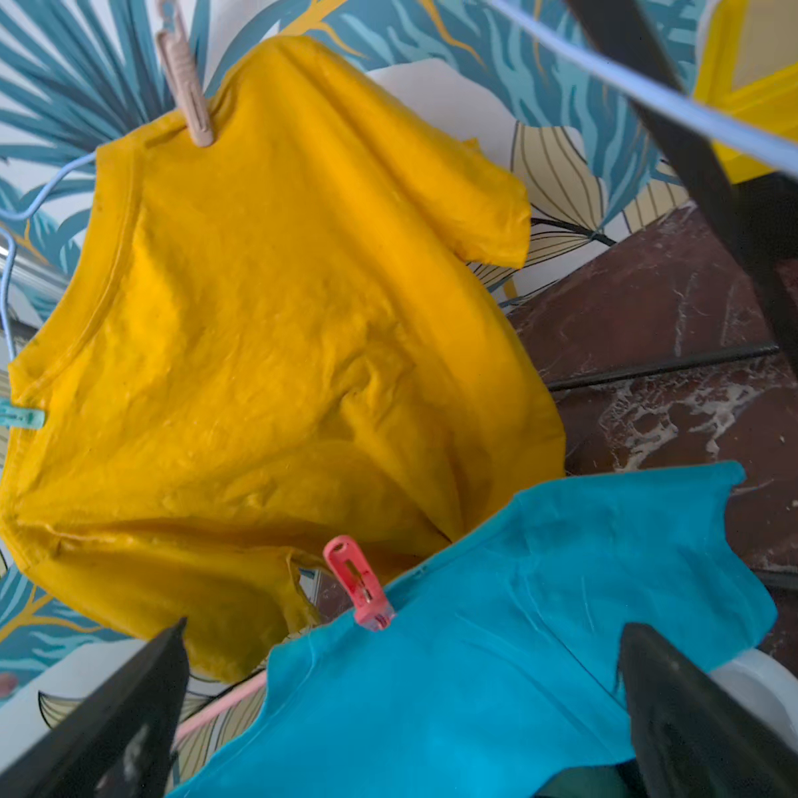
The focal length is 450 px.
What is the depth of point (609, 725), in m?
0.22
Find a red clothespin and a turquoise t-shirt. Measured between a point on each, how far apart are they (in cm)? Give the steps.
Red clothespin: pixel (343, 555), depth: about 19.5 cm
Turquoise t-shirt: pixel (476, 699), depth: about 22.4 cm
Offset in the image plane: about 10.0 cm
Depth offset = 22.4 - 19.5 = 2.9 cm
Total distance = sqrt(offset in the image plane^2 + depth offset^2) = sqrt(10.0^2 + 2.9^2) = 10.4 cm
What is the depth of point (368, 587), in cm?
19.4
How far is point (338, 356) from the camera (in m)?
0.39
